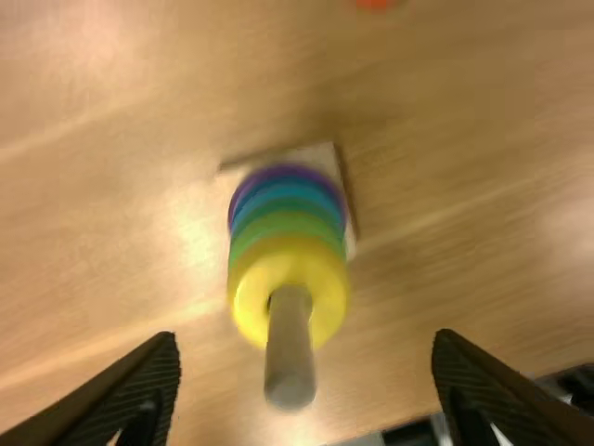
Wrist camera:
Along the camera's viewing axis, the peg is 0.099 m out.
The physical width of the peg comes out to 0.014 m.
